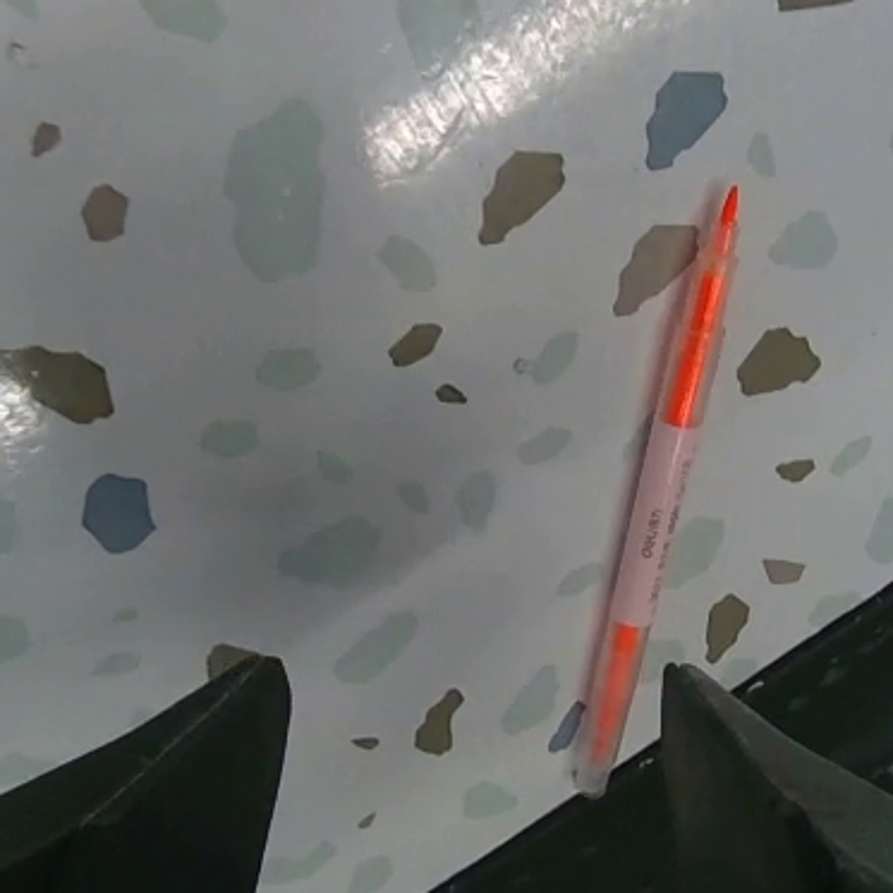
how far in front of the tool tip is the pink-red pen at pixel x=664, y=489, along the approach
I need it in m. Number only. 0.052
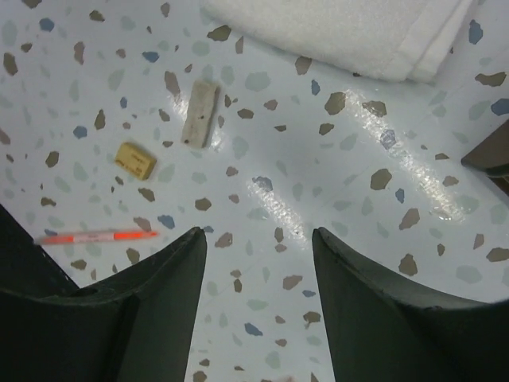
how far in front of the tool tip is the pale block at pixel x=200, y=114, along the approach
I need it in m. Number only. 0.138
